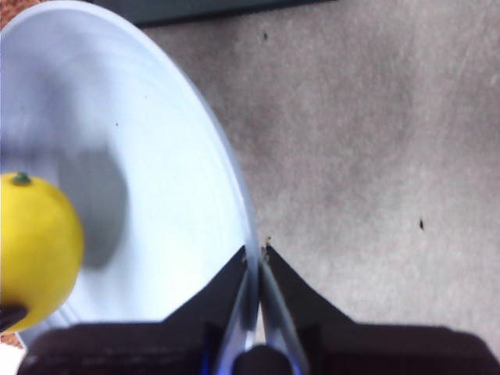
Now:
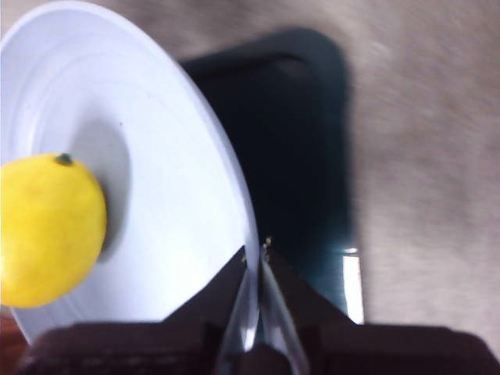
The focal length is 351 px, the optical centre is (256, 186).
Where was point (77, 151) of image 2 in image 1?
out of view
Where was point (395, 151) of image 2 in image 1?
out of view
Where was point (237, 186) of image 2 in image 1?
moved
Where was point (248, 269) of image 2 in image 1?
on the gripper
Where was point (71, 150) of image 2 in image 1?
out of view
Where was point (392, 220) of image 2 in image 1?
out of view
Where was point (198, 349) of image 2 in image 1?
on the gripper
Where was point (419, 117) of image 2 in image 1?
out of view
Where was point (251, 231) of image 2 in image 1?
moved
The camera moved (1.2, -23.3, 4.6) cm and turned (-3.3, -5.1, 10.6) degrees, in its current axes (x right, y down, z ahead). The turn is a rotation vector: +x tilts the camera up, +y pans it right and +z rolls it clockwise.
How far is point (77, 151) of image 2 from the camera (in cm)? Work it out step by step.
Match in image 1: out of view, so can't triangulate
Depth: about 19.7 cm
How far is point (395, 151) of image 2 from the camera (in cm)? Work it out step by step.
Match in image 1: out of view, so can't triangulate
Depth: about 14.2 cm
